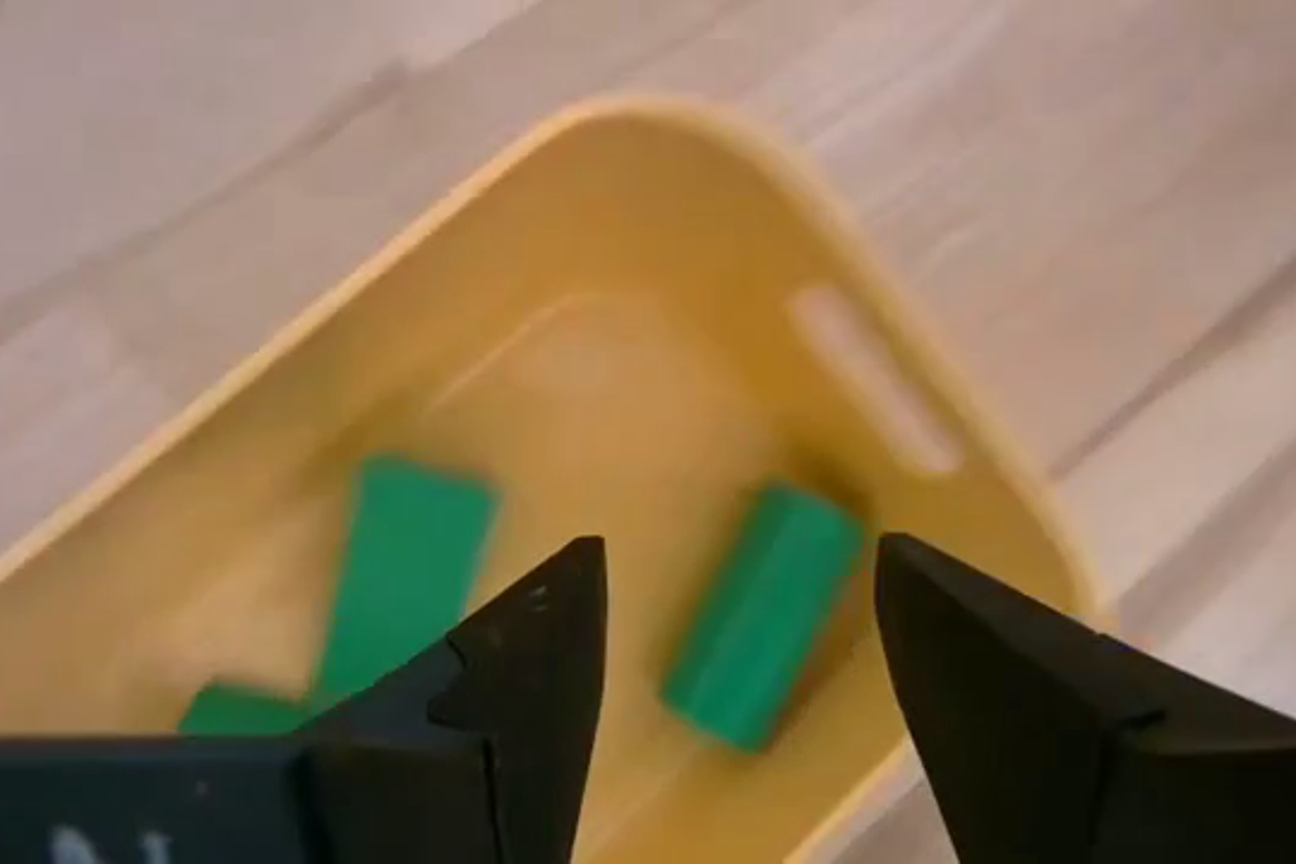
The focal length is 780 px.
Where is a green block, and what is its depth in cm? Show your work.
Location: (764, 610)
Endpoints: (701, 733), (825, 497)
Size in pixels = sqrt((825 - 701)**2 + (733 - 497)**2) = 267 px
True size ~ 6.4 cm
Distance = focal length * true size / size in pixels = 780 * 6.4 / 267 = 18.7 cm
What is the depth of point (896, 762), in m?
0.159
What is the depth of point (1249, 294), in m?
0.246
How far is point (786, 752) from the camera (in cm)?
18.6
